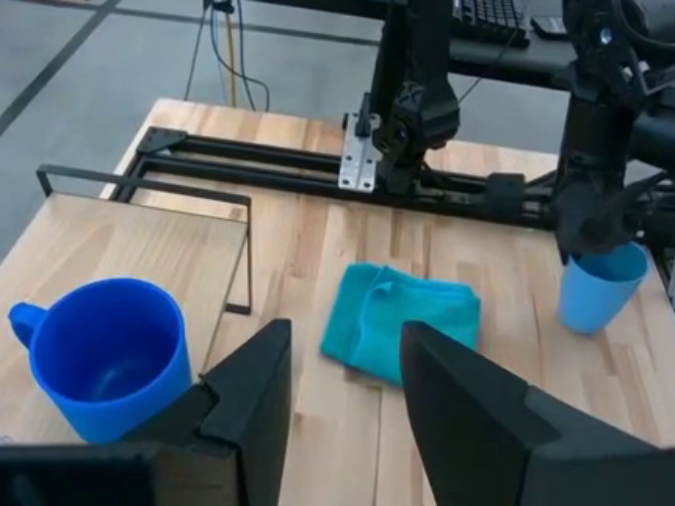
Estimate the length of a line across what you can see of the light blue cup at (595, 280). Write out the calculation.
Real size: about 7.7 cm
Edges: (568, 260), (626, 303)
Size in the image = sqrt((626 - 568)^2 + (303 - 260)^2) = 72 px
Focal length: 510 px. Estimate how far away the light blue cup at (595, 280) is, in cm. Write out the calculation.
Distance from the camera = focal length * real size / size in the image = 510 * 7.7 / 72 = 54.5 cm
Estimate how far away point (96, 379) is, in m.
0.34
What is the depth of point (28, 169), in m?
1.98
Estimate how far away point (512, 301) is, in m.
0.63
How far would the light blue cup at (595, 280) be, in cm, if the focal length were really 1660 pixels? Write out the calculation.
Distance from the camera = focal length * real size / size in the image = 1660 * 7.7 / 72 = 177.5 cm
